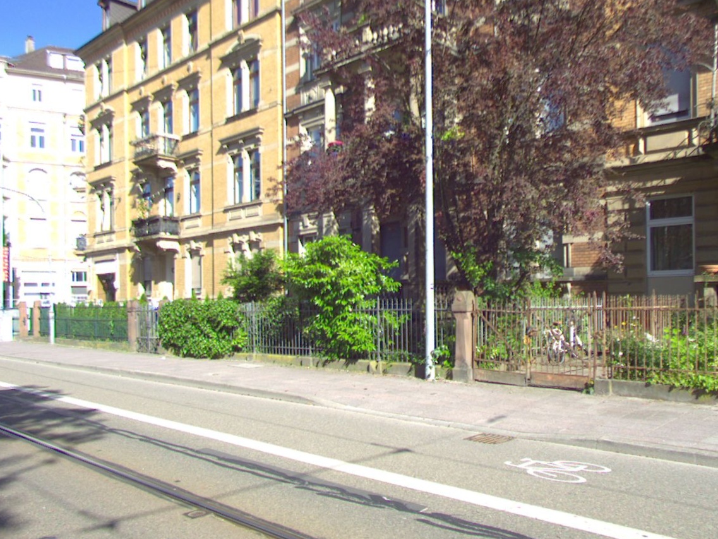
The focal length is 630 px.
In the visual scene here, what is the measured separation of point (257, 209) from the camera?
2518 centimetres

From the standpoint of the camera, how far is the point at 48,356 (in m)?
19.3

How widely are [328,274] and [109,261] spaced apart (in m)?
25.0

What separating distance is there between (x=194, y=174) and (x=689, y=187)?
22144 millimetres

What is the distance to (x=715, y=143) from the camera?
12695 mm

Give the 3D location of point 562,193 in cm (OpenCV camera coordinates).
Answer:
(374, -135, 1151)

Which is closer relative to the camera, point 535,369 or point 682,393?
point 682,393

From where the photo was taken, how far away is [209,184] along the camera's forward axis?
92.1 ft

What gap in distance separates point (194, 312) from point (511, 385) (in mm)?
9610

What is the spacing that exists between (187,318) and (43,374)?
381cm

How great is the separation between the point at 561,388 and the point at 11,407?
8.32 metres

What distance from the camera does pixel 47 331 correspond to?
25.4 m

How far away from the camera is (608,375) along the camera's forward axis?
9.10m

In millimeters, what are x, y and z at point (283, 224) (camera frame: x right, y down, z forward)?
(-2858, -1635, 24280)

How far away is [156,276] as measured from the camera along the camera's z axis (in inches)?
1233

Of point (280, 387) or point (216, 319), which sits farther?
point (216, 319)

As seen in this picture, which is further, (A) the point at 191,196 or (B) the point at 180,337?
(A) the point at 191,196

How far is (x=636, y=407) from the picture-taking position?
8.04 meters

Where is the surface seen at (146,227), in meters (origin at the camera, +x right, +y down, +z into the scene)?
(-9.90, -1.90, 29.99)

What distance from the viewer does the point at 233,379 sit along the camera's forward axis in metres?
12.1

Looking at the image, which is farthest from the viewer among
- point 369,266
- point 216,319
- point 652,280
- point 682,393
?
point 216,319

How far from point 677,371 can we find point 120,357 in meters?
14.6

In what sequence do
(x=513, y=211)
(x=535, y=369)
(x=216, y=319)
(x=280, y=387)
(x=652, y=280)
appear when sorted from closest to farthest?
(x=513, y=211), (x=280, y=387), (x=535, y=369), (x=652, y=280), (x=216, y=319)
